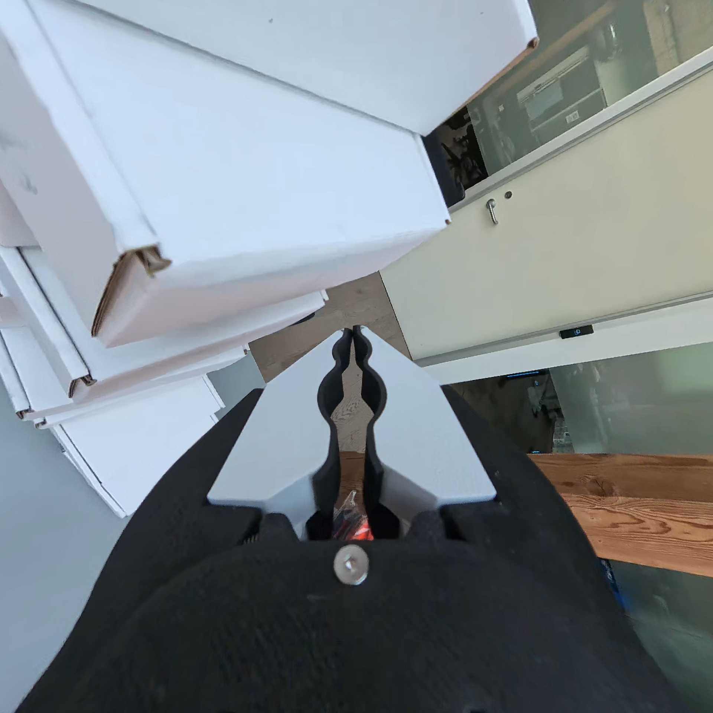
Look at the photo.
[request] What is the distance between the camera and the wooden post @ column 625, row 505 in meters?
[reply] 0.636 meters.
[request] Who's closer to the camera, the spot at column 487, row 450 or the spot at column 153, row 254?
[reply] The spot at column 153, row 254.
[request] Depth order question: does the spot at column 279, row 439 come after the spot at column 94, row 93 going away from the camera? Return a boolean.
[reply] True
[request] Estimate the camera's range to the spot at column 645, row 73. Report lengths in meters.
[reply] 1.308 meters.
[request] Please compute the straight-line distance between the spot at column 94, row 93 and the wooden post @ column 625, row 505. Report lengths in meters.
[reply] 0.923 meters.
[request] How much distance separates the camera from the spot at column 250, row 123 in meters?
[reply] 0.074 meters.
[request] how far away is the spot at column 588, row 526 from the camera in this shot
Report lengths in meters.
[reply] 0.693 meters.
